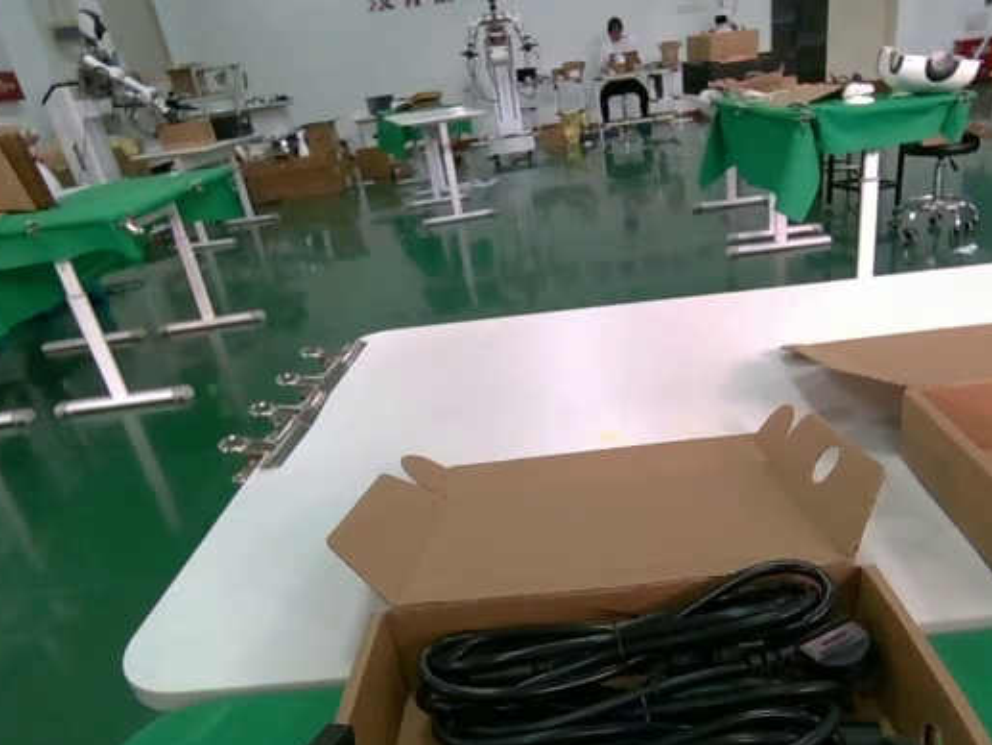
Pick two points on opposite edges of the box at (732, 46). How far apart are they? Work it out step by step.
Actual span: about 49.5 cm
Edge pixels: (687, 46), (758, 46)
Span in pixels = 758 - 687 = 71 px
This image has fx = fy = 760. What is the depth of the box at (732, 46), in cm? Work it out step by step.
Distance from the camera = focal length * actual span / span in pixels = 760 * 49.5 / 71 = 529.9 cm
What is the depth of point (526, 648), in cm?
36.4
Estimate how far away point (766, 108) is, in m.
3.184
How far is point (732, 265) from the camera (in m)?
4.071
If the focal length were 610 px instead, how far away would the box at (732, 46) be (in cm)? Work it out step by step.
Distance from the camera = focal length * actual span / span in pixels = 610 * 49.5 / 71 = 425.3 cm
